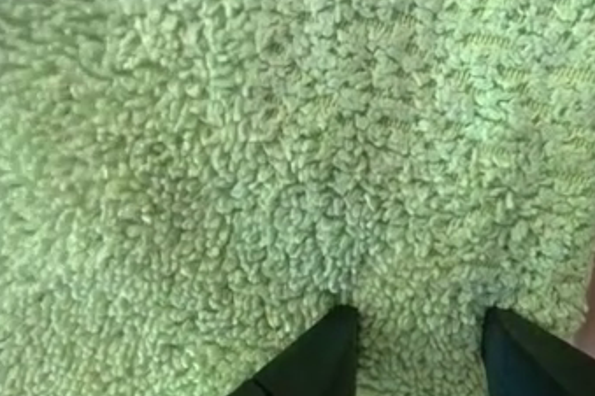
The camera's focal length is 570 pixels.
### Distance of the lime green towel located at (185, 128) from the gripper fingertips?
5.9 centimeters

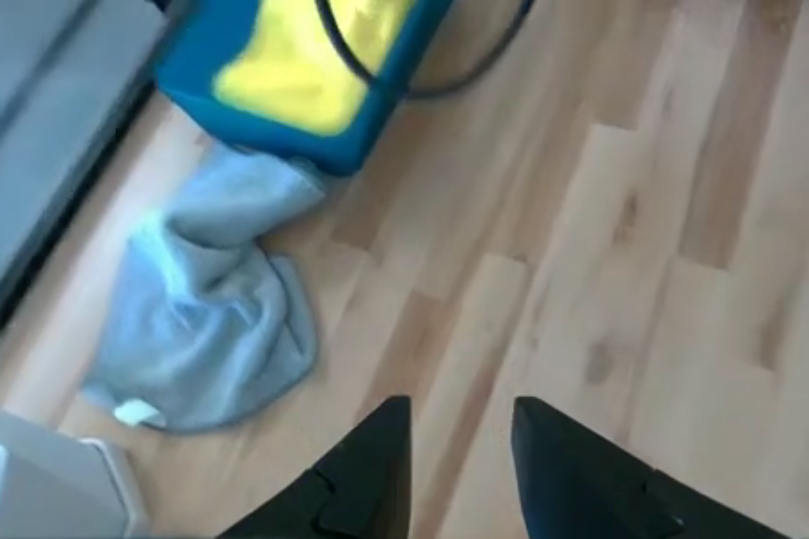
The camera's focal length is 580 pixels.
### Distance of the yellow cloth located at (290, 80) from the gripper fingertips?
43.3 centimeters

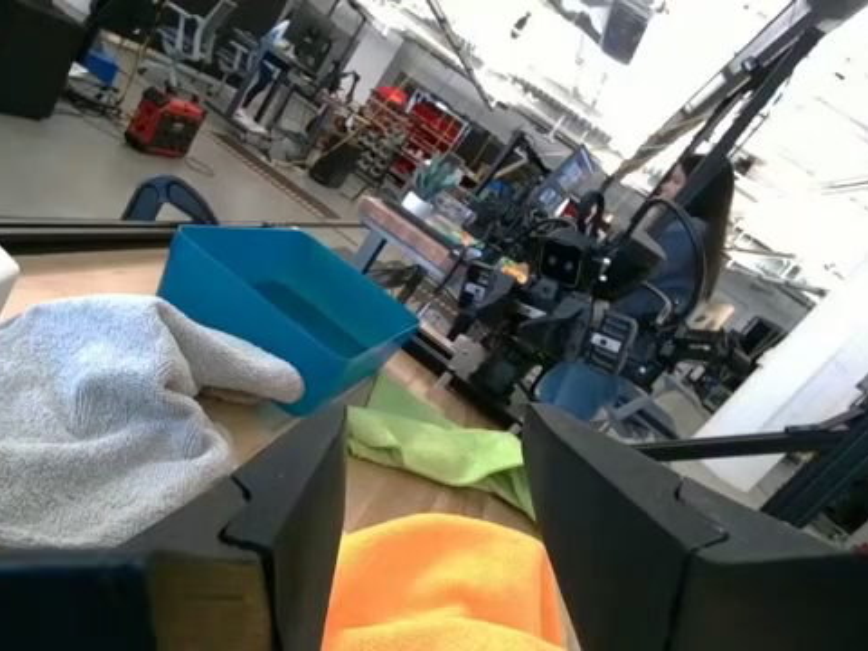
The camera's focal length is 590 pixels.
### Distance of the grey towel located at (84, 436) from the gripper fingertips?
27.0 centimeters

